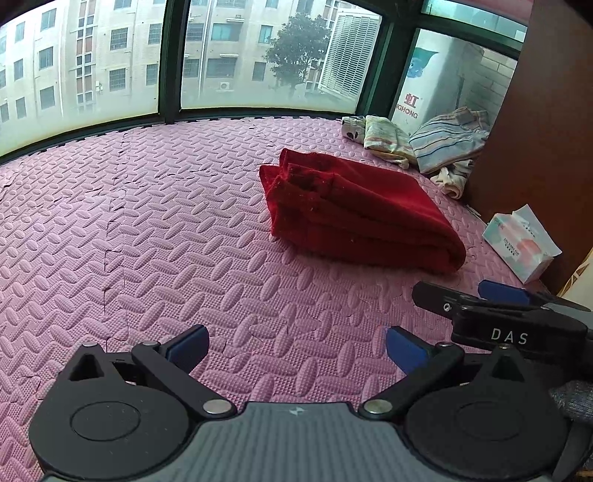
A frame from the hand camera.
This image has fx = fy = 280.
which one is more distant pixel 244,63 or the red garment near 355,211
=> Pixel 244,63
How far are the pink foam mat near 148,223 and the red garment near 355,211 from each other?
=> ~23.9 cm
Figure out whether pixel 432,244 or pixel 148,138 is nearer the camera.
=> Pixel 432,244
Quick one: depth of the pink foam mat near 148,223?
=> ~29.6 cm
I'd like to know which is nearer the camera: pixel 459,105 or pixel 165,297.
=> Pixel 165,297
